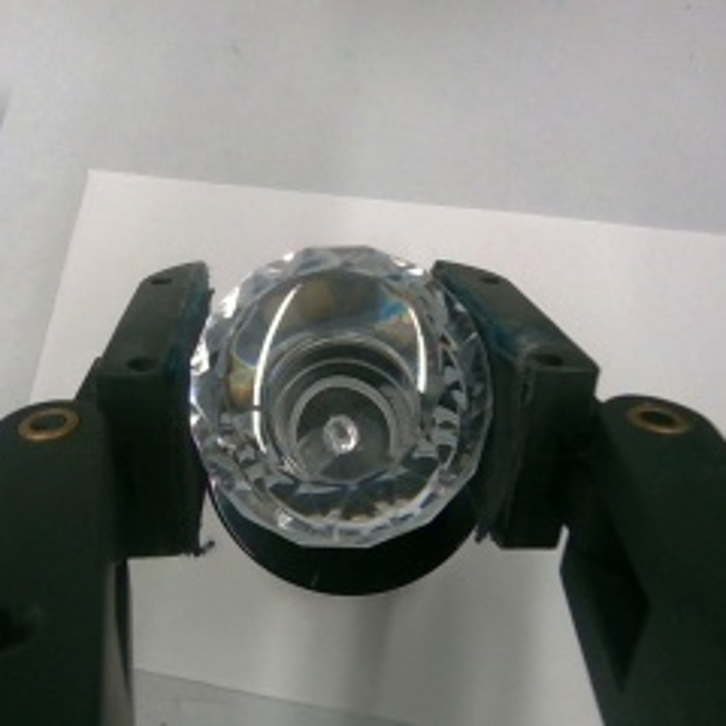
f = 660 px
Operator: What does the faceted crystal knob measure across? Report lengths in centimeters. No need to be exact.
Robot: 4 cm
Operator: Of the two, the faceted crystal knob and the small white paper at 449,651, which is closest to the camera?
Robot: the faceted crystal knob
